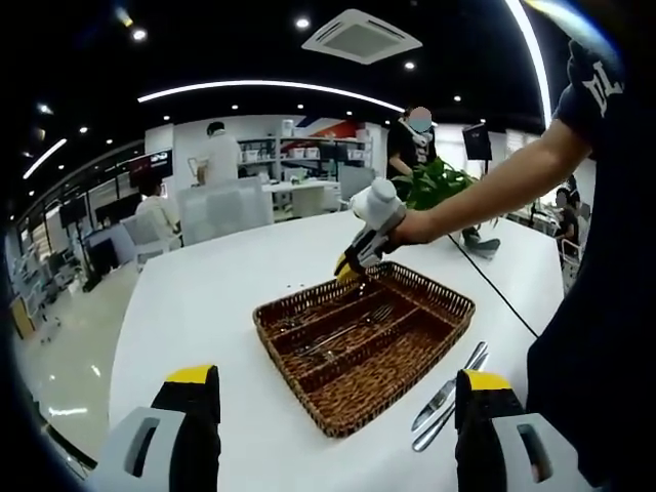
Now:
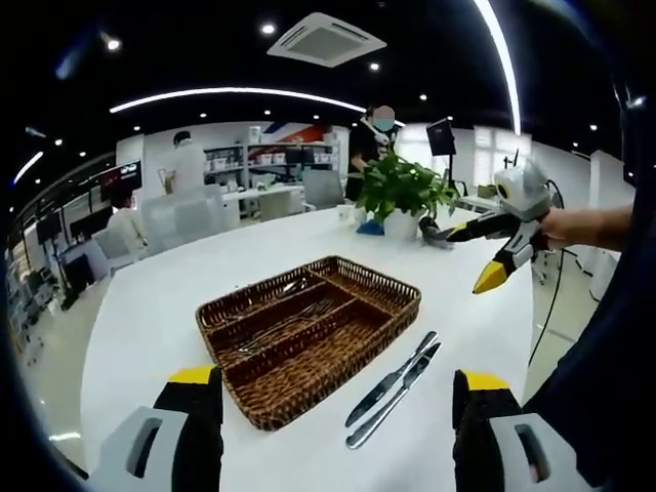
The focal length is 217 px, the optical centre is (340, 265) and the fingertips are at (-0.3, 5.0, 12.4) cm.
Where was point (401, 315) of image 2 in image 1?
[460, 325]
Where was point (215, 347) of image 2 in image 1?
[279, 352]
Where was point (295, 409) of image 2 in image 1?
[369, 417]
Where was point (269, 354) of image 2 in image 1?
[340, 361]
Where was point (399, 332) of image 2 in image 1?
[455, 342]
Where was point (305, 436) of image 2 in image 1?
[375, 441]
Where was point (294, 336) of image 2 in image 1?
[364, 344]
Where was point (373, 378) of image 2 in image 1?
[434, 386]
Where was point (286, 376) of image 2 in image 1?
[354, 383]
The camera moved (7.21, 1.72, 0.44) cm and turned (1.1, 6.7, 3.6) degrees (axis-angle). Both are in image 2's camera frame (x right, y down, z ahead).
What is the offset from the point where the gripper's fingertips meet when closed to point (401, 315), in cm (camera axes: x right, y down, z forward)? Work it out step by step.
Match in image 1: (460, 325)
Lens distortion: too large to triangulate
Depth by eye ≈ 32.4 cm
Right of the camera ≈ 9.5 cm
Down from the camera ≈ 7.8 cm
Offset = (right, down, depth) - fingertips = (9.5, 7.8, 32.4) - (-0.3, 5.0, 12.4) = (9.8, 2.8, 20.0) cm
Is that point where the fingertips would close? no
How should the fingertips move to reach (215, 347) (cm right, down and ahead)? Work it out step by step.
Match in image 1: (279, 352)
Lens distortion: too large to triangulate
Depth by eye ≈ 28.6 cm
Right of the camera ≈ -19.8 cm
Down from the camera ≈ 13.1 cm
Offset = (right, down, depth) - fingertips = (-19.8, 13.1, 28.6) - (-0.3, 5.0, 12.4) = (-19.5, 8.1, 16.2) cm
Is that point where the fingertips would close? no
